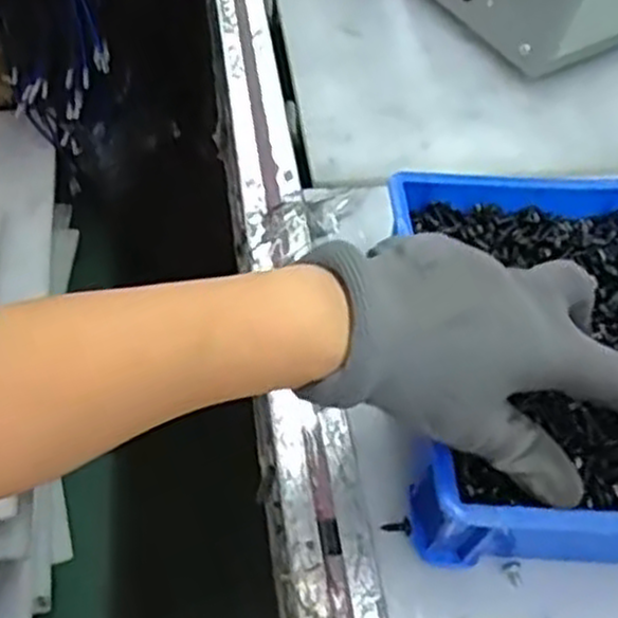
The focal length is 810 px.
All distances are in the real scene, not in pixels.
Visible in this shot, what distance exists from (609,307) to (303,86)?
0.28 metres

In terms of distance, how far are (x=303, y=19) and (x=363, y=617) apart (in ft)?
1.50

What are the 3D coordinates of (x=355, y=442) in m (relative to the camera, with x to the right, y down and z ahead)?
(0.021, 0.065, 0.430)

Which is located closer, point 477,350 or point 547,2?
point 477,350

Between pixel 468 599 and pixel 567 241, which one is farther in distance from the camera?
pixel 567 241

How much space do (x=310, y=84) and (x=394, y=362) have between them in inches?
13.80

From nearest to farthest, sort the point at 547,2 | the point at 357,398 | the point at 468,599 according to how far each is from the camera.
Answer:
the point at 357,398 → the point at 468,599 → the point at 547,2

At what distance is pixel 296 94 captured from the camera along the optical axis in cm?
59.7

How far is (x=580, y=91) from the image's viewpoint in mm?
607

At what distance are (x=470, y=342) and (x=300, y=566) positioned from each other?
0.469ft

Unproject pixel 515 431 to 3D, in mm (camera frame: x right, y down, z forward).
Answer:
(80, 46, 350)

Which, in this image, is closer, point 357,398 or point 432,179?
point 357,398

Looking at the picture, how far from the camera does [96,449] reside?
0.33m

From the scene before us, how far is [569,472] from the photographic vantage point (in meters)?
0.36

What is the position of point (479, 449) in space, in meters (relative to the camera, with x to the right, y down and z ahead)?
(0.064, 0.053, 0.342)

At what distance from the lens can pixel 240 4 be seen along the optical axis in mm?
632

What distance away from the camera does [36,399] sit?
0.30 meters

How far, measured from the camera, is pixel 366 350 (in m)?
0.31

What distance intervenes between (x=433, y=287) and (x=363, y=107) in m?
0.28

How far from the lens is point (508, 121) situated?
592 millimetres

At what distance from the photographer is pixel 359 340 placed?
30.5cm

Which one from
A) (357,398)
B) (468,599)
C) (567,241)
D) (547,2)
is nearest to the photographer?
(357,398)

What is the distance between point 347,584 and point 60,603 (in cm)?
75.5
